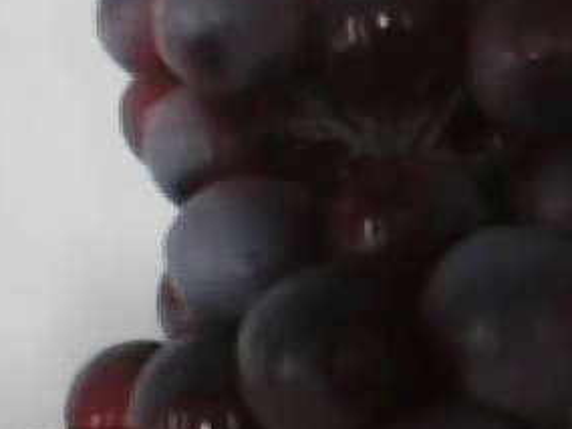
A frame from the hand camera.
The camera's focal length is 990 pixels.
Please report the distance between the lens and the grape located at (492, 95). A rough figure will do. 10 centimeters
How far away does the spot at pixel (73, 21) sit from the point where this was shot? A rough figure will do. 15 centimeters
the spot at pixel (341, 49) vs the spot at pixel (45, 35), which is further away the spot at pixel (45, 35)
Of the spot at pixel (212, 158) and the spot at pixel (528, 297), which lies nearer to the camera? the spot at pixel (528, 297)
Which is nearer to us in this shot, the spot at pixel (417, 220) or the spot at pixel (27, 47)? the spot at pixel (417, 220)
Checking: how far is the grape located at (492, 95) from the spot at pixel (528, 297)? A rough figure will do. 3 centimeters
